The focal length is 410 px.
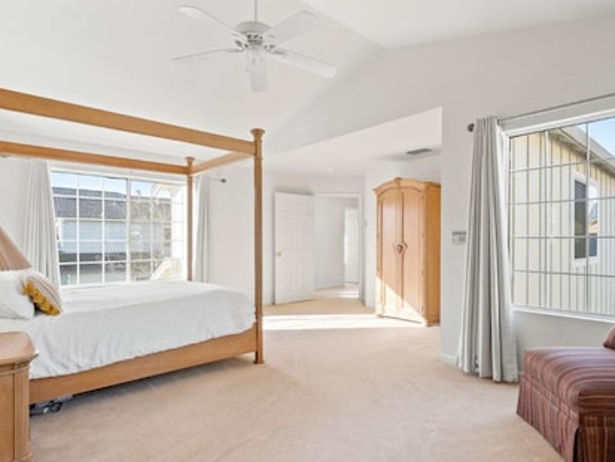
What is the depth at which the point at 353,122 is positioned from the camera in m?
4.60

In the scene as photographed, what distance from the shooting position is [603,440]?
5.96ft

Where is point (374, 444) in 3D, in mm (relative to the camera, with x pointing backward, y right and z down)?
(-2207, 373, 1170)

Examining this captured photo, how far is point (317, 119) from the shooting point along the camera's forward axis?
201 inches

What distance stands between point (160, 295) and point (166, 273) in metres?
2.67

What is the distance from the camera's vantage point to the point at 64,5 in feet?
10.6

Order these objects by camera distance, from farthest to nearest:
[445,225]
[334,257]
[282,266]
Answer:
[334,257], [282,266], [445,225]

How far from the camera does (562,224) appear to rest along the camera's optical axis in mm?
3389

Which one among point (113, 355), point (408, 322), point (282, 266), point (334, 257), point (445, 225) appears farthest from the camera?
point (334, 257)

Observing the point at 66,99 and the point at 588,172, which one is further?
the point at 66,99

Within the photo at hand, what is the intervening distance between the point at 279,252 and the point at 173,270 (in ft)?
5.62

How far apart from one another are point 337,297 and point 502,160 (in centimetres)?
479

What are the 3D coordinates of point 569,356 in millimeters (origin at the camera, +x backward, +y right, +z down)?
(-2183, 1469, 704)

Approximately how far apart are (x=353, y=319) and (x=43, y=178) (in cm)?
406

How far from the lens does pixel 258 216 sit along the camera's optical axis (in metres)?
3.80

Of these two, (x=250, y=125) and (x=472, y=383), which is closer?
(x=472, y=383)

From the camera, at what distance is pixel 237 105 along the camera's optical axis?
4.89 metres

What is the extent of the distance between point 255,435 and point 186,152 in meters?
4.47

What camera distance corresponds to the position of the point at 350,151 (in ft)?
17.8

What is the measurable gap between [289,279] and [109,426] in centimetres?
468

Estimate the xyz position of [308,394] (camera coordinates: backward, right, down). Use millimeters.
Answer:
(-2964, 21, 1183)

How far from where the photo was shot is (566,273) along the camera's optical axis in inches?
129

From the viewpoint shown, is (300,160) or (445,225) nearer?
(445,225)
